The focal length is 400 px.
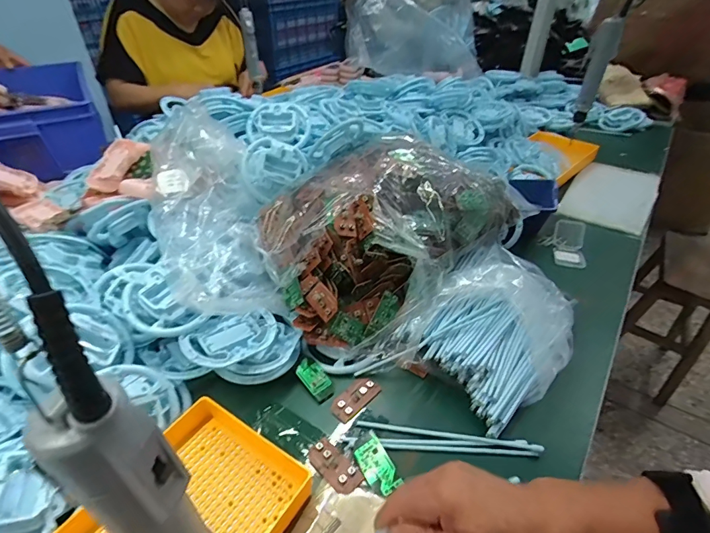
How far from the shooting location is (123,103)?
1.187m

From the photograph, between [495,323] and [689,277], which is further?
[689,277]

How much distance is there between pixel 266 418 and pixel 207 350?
0.102 m

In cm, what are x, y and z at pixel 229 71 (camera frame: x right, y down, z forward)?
(-42.1, -65.3, 134.8)

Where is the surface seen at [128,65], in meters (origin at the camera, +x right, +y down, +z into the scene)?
(-0.663, -0.587, 1.180)

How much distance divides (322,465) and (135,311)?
27.9 cm

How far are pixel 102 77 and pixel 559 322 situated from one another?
1.373 metres

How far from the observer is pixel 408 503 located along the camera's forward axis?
311mm

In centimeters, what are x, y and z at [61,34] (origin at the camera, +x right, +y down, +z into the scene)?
(-143.0, -113.1, 196.2)

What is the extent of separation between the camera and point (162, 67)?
1162mm

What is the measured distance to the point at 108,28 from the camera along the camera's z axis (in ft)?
3.752

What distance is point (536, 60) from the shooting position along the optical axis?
1084mm

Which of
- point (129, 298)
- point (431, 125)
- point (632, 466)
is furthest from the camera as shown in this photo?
point (632, 466)

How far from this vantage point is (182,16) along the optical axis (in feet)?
3.800

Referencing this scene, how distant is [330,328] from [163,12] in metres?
1.166

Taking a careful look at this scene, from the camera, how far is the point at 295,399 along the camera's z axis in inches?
18.59

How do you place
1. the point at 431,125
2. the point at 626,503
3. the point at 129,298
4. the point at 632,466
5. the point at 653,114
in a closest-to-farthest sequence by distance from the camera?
the point at 626,503 → the point at 129,298 → the point at 431,125 → the point at 653,114 → the point at 632,466

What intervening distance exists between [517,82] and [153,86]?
3.324 ft

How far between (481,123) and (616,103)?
0.398m

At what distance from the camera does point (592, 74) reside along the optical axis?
0.724 m

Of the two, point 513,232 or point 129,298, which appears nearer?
point 129,298

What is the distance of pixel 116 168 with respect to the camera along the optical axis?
1.939 ft

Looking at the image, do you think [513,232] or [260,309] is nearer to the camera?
[260,309]
